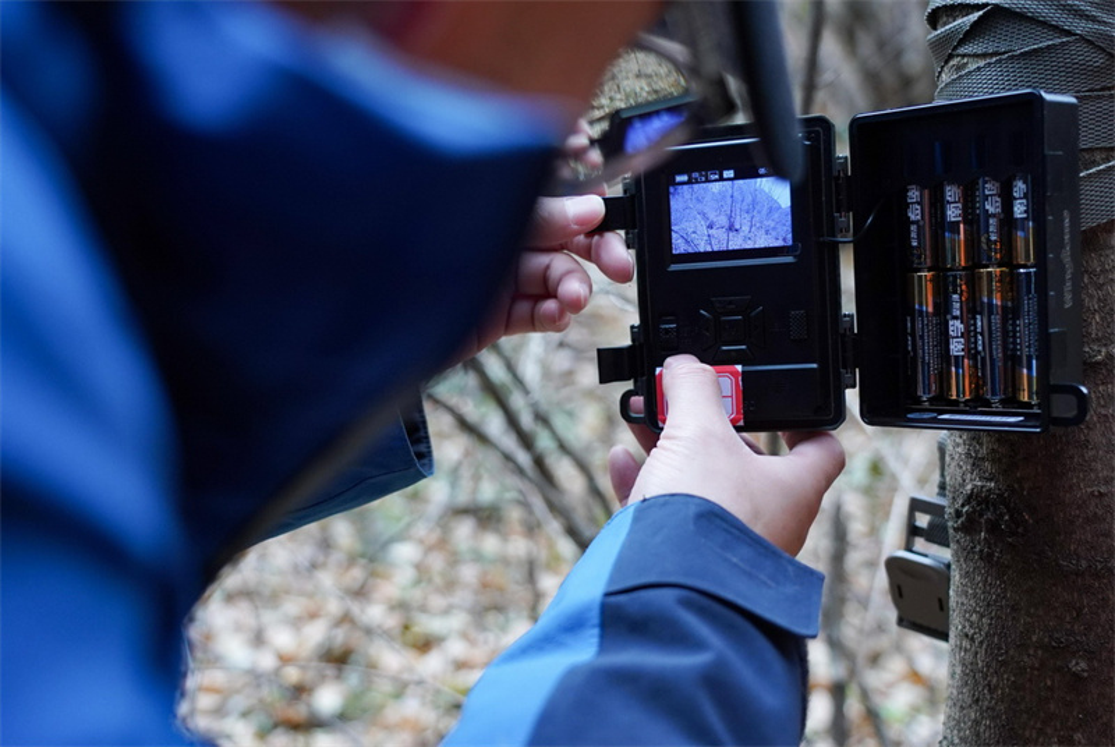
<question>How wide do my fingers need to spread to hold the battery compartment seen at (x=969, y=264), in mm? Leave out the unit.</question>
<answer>82</answer>
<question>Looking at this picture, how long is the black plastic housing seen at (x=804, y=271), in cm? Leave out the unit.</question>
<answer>19.1</answer>
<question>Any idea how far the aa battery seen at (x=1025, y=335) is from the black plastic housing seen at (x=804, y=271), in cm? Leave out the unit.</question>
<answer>8.9</answer>
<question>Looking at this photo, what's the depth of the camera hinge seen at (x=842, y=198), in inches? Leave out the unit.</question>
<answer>23.5</answer>
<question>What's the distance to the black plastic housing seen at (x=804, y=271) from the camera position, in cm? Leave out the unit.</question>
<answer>60.8</answer>
